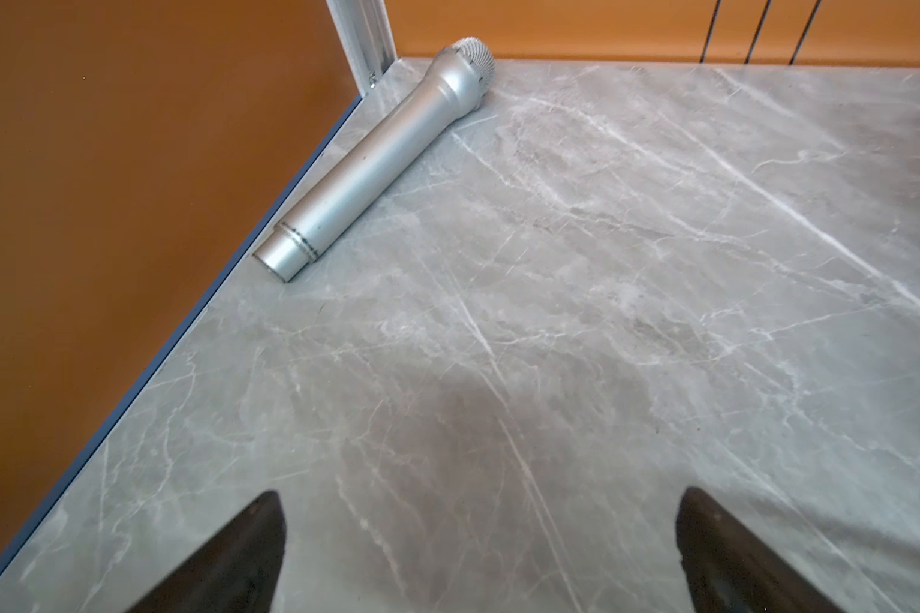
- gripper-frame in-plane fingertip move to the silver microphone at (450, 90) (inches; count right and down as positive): [-1, -3]
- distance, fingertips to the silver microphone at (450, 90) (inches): 11
